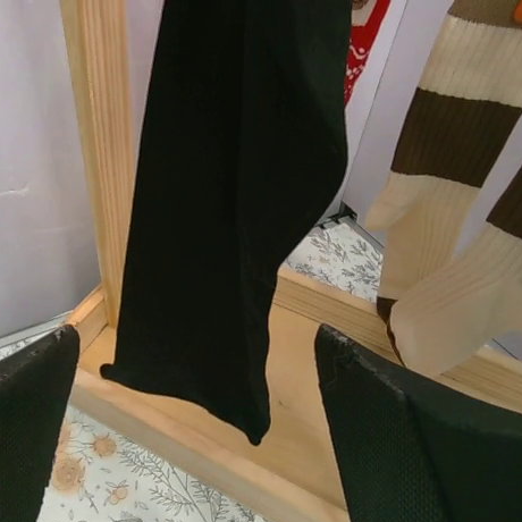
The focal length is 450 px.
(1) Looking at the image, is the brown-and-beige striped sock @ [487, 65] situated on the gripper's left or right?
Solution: Right.
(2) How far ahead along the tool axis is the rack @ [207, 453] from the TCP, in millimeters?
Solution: 40 mm.
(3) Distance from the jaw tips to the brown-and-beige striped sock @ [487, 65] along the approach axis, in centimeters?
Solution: 21.6 cm.
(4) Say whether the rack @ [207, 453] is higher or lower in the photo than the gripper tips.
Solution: Lower.
